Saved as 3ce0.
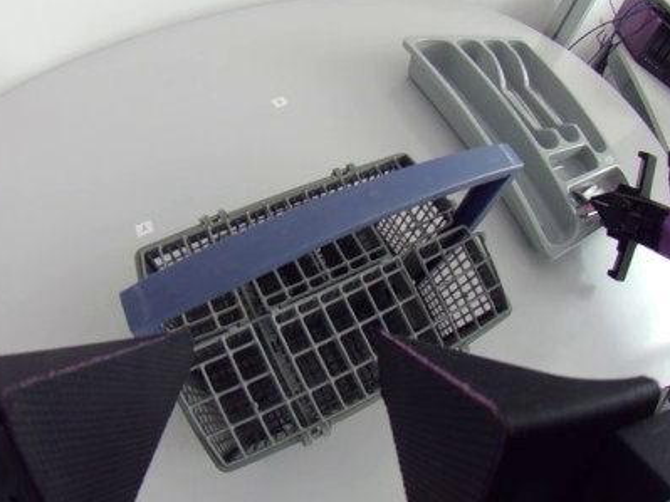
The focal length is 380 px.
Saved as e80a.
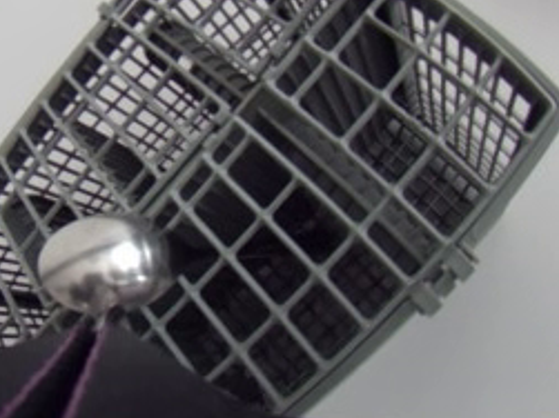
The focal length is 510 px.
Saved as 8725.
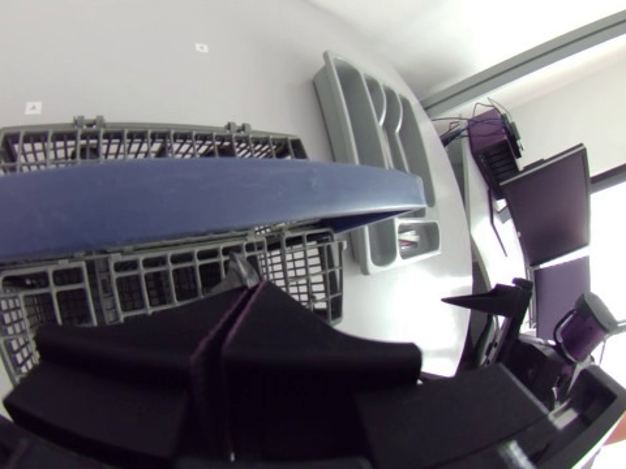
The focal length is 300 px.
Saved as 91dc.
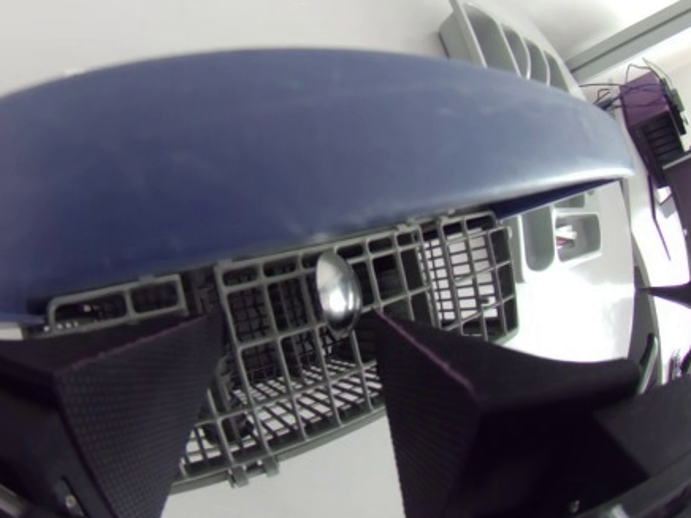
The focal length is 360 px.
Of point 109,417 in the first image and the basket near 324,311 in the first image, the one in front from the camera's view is point 109,417 in the first image.
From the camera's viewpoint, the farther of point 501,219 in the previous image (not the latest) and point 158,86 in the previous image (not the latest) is point 501,219 in the previous image (not the latest).
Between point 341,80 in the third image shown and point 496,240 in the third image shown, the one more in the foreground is point 341,80 in the third image shown.
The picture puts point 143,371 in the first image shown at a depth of 0.078 m.
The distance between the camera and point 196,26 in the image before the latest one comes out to 0.317 m.
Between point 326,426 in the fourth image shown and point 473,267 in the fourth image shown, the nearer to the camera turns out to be point 326,426 in the fourth image shown.
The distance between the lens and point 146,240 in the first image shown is 0.351 m.
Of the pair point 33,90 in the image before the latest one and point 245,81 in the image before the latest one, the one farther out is point 245,81 in the image before the latest one.
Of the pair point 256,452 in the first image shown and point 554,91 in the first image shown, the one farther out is point 554,91 in the first image shown.
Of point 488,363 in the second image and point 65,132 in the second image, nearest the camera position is point 65,132 in the second image.
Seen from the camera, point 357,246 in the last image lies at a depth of 0.137 m.
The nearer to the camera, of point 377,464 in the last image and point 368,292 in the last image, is point 368,292 in the last image.
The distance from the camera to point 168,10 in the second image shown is 0.163 m.
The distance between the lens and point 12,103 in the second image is 0.351 m.
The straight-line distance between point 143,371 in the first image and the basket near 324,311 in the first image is 0.147 m.
